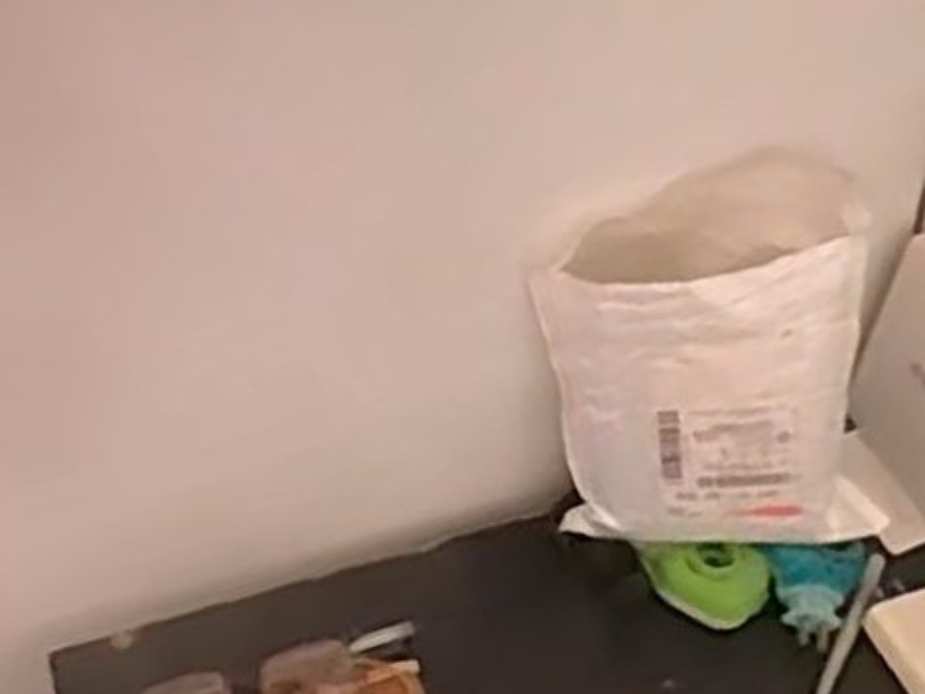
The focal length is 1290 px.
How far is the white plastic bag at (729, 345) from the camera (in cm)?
71.3
